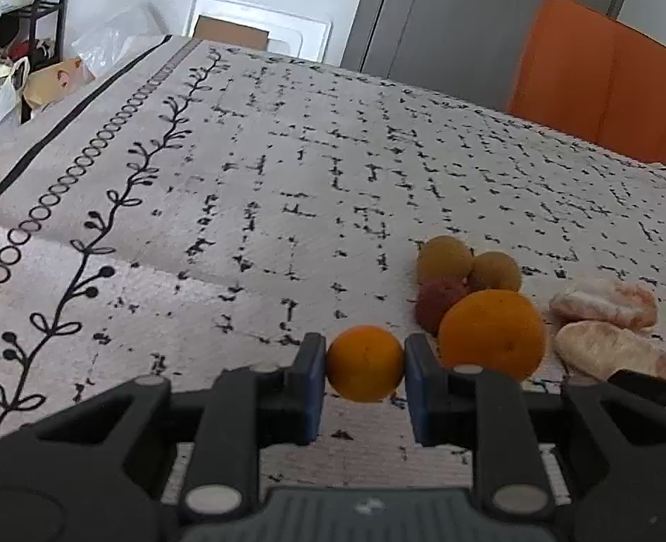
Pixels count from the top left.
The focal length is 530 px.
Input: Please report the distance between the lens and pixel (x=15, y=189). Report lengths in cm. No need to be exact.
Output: ~22 cm
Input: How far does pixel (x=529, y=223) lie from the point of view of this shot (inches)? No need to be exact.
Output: ~13 in
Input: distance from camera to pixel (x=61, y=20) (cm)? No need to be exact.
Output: ~150 cm
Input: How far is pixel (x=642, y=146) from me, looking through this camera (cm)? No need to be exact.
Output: ~82 cm
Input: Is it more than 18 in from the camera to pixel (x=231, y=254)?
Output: nope
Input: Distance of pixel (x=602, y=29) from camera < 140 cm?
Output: yep
